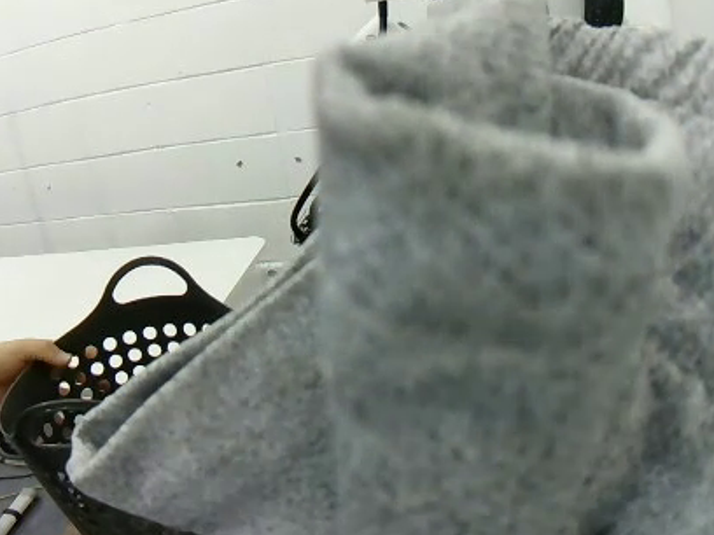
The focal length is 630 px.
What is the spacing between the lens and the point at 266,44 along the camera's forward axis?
1659 millimetres

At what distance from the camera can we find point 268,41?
165.7 cm

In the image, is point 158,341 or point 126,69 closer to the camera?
point 158,341

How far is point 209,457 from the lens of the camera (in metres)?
0.079

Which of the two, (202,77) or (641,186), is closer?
(641,186)

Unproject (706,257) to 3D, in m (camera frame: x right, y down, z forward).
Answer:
(0.040, -0.001, 0.065)

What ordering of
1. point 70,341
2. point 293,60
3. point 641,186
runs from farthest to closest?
point 293,60 > point 70,341 > point 641,186

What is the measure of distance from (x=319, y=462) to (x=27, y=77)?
2.105m

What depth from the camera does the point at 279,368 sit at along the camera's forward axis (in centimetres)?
7.5

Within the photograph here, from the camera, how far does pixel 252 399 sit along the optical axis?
0.076 metres

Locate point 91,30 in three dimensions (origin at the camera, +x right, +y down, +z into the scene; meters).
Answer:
(-0.801, -0.714, 1.708)

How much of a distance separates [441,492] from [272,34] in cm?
173.3

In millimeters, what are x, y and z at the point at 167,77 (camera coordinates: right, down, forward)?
(-549, -549, 1723)

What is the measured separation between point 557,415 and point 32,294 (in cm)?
133.7

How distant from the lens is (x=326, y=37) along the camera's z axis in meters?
1.635

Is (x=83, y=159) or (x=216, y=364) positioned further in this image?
(x=83, y=159)

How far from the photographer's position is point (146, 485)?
0.081 metres

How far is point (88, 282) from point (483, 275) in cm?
129.1

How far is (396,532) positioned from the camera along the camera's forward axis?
0.234 feet

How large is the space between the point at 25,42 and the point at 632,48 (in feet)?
6.955

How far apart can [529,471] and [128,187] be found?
1939mm

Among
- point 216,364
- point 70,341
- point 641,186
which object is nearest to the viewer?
point 641,186

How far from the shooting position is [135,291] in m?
1.176
